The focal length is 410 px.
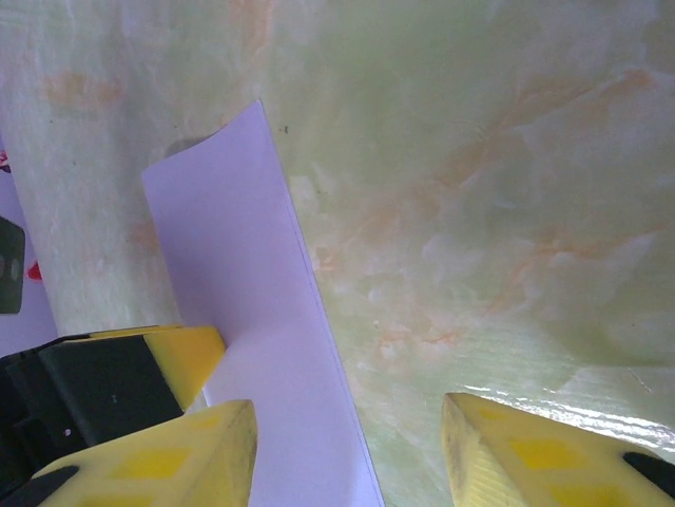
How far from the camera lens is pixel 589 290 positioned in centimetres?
9.5

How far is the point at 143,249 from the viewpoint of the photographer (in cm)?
28.2

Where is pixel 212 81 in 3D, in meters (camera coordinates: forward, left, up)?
(0.182, 0.057, 0.077)

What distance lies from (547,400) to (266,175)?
12.7cm

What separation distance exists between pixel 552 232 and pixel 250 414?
0.082 meters

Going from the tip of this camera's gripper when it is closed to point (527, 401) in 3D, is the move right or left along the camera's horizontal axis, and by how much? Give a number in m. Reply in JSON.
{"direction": "right", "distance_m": 0.050}

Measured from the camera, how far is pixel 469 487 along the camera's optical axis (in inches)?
2.99

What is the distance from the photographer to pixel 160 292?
10.89 inches

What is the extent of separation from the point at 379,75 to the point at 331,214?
0.162 ft

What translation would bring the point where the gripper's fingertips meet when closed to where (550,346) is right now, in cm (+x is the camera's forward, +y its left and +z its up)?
(1.1, -5.2, 1.3)

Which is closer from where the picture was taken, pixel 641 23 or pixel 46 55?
pixel 641 23

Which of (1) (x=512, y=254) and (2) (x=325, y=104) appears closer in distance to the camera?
(1) (x=512, y=254)

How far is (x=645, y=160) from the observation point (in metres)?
0.083

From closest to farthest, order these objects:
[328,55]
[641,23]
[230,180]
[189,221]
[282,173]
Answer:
[641,23] → [328,55] → [282,173] → [230,180] → [189,221]

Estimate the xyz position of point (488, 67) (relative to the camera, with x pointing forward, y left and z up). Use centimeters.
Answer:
(10.0, -3.6, 4.6)

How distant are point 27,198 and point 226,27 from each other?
1.657 ft

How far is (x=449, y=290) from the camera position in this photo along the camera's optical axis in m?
0.121

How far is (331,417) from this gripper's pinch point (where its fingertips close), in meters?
0.089

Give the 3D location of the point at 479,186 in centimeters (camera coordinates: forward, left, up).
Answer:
(10.8, -3.7, 1.8)

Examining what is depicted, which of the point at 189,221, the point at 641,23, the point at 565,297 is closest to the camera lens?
the point at 641,23

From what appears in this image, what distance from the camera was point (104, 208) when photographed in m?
0.322

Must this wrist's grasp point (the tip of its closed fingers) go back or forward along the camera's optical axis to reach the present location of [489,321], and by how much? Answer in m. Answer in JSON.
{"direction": "forward", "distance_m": 0.022}

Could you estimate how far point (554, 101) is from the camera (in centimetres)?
9.2

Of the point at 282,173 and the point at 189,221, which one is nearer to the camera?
the point at 282,173

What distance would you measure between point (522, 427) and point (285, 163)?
0.400ft

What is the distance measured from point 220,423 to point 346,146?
9.3 centimetres

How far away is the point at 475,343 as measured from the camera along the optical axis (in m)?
0.119
